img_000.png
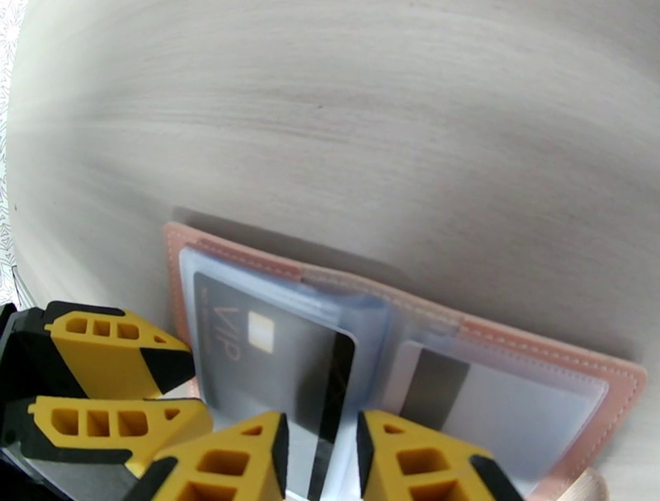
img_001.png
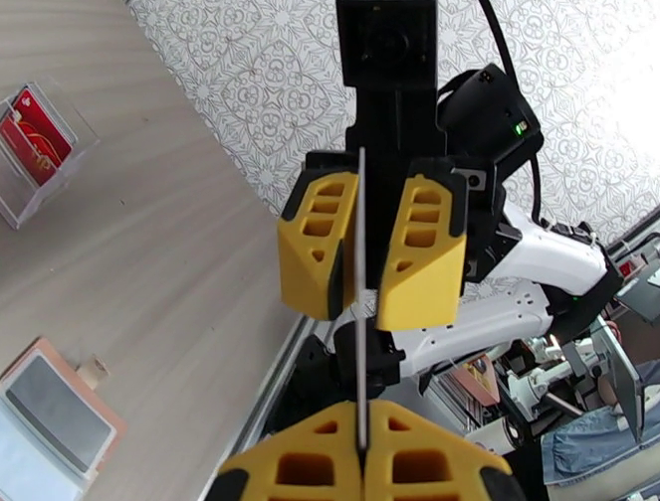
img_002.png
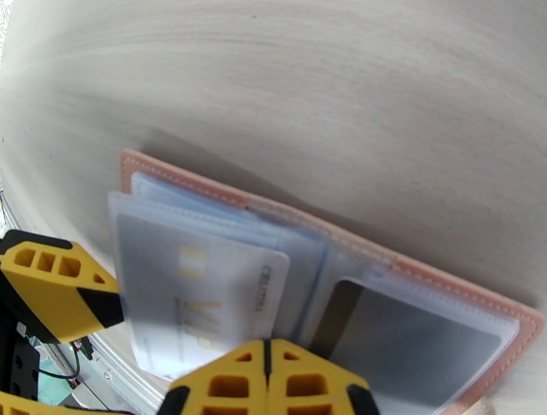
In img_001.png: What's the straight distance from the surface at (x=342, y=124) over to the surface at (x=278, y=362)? approx. 0.417 m
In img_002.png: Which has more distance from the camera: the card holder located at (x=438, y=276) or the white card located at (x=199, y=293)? the white card
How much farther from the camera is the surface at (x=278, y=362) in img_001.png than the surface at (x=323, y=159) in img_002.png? 0.490 m
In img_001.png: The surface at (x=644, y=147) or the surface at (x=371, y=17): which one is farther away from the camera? the surface at (x=644, y=147)
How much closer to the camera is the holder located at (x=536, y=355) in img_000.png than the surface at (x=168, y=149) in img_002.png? 0.023 m
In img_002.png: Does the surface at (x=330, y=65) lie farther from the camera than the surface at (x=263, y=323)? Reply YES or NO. NO
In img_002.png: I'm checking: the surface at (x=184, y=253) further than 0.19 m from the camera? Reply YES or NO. NO
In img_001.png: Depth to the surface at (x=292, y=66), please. approx. 0.693 m
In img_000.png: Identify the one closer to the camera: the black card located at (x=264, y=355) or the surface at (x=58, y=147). the black card located at (x=264, y=355)
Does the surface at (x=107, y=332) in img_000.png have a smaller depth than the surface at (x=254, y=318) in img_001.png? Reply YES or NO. YES
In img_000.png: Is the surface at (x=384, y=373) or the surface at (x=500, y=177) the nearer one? the surface at (x=500, y=177)
